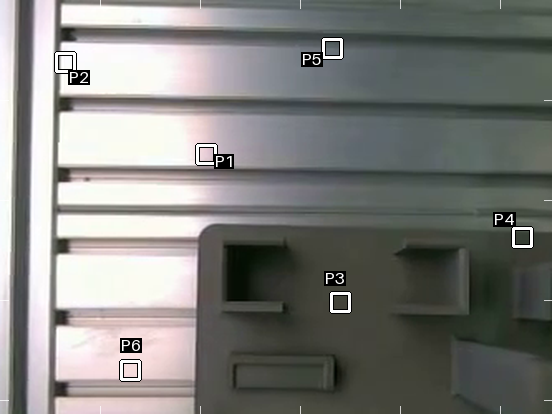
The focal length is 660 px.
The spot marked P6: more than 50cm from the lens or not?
No

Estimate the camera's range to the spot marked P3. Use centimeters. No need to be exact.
~36cm

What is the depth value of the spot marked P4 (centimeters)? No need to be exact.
~36cm

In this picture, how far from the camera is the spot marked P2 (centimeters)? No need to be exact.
~39cm

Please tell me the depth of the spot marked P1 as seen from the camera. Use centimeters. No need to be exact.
~38cm

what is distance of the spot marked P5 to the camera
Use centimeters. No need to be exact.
~39cm

